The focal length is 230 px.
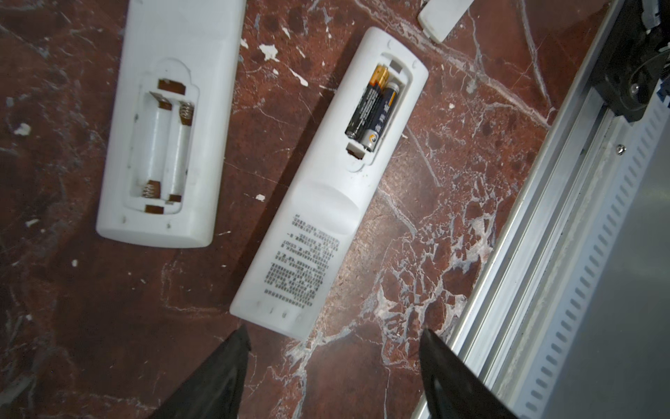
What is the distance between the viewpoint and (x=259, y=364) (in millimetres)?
150

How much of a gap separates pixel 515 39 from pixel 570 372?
0.291 m

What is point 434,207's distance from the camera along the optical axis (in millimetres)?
181

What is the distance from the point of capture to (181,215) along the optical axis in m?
0.115

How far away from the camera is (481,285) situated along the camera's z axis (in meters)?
0.196

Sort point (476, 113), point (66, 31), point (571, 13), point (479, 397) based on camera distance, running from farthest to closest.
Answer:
point (571, 13) > point (476, 113) > point (66, 31) > point (479, 397)

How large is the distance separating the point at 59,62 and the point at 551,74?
347 millimetres

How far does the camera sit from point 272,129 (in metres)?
0.146

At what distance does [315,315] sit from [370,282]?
47mm

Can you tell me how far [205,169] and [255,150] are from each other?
3.3cm

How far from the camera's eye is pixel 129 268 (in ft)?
0.421

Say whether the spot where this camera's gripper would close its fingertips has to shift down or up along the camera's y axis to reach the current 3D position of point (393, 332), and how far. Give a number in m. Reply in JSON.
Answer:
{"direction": "down", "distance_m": 0.035}

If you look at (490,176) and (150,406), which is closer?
(150,406)

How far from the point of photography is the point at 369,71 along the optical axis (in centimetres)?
14.0

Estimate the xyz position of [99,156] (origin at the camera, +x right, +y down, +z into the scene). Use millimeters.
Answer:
(-123, -26, 123)

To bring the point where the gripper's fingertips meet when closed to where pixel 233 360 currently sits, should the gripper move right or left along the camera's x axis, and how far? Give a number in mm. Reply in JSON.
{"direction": "left", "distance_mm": 34}

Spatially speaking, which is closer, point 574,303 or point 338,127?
point 338,127

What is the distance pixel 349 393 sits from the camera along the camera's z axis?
6.58 inches

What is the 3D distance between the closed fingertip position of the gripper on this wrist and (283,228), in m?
0.062

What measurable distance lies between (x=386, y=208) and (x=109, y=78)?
175 mm

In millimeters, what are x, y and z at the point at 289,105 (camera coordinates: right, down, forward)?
(-28, -61, 148)

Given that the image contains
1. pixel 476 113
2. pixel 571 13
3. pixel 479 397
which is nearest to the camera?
pixel 479 397

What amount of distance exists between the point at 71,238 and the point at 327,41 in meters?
0.178

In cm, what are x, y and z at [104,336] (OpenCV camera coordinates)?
(-12.3, 6.4, 12.6)

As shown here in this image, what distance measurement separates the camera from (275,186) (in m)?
0.148

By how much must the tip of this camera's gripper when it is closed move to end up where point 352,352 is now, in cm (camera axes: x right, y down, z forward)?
(1.4, 4.4, 7.3)

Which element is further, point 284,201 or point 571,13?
point 571,13
